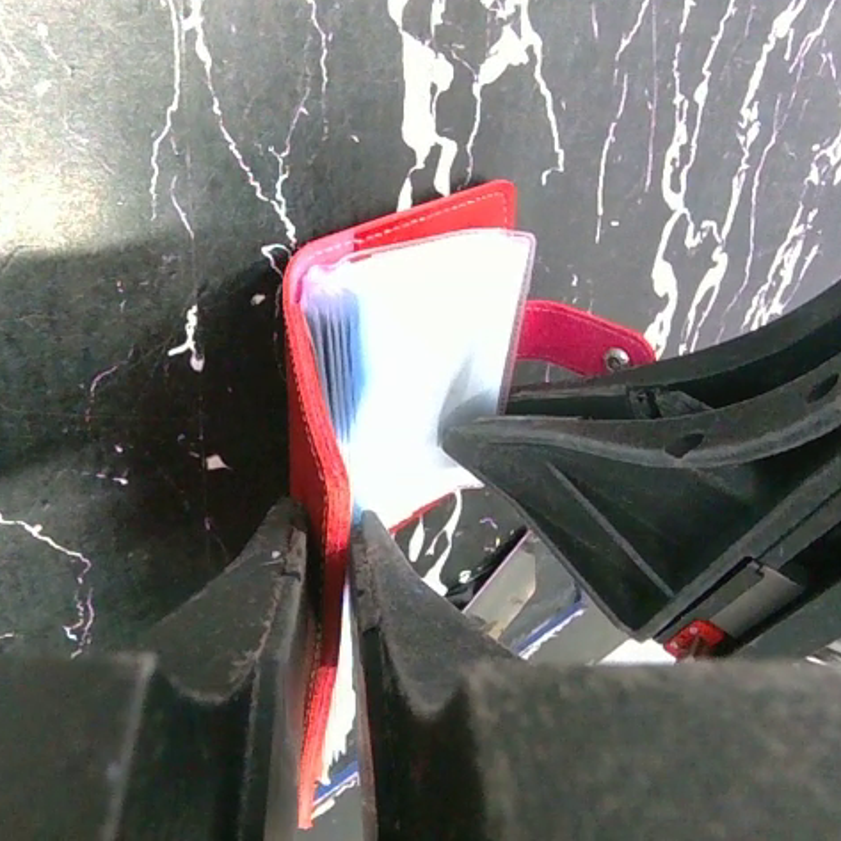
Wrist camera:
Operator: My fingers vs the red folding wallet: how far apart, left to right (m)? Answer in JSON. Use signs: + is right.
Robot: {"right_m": 0.075}
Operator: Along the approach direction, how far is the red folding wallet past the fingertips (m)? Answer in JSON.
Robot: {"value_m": 0.097}
